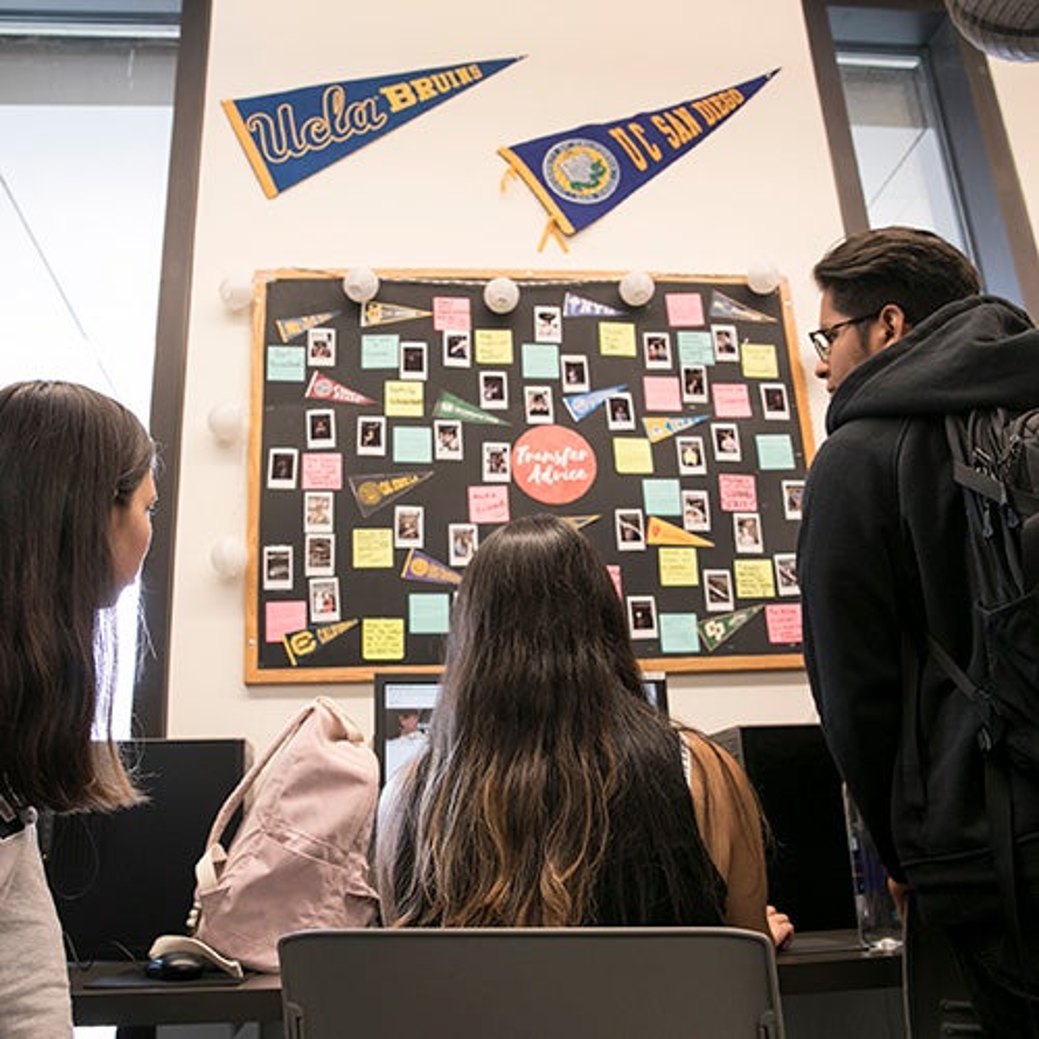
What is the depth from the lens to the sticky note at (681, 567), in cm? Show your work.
Edge pixels: (659, 567), (698, 567)
Physical size across the view ~ 8.7 cm
Size in the image = 698 - 659 = 39 px
Focal length ~ 1050 px
Distance from the camera = focal length * physical size / size in the image = 1050 * 8.7 / 39 = 234.2 cm
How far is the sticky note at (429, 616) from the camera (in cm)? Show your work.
Edge pixels: (408, 613), (449, 613)
Physical size across the view ~ 8.7 cm
Size in the image = 449 - 408 = 41 px
Distance from the camera = focal length * physical size / size in the image = 1050 * 8.7 / 41 = 222.8 cm
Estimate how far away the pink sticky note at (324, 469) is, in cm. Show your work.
Edge pixels: (299, 472), (343, 472)
Physical size across the view ~ 9.4 cm
Size in the image = 343 - 299 = 44 px
Distance from the camera = focal length * physical size / size in the image = 1050 * 9.4 / 44 = 224.3 cm
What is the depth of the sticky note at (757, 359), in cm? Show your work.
Edge pixels: (741, 361), (778, 361)
Physical size across the view ~ 8.9 cm
Size in the image = 778 - 741 = 37 px
Distance from the camera = focal length * physical size / size in the image = 1050 * 8.9 / 37 = 252.6 cm
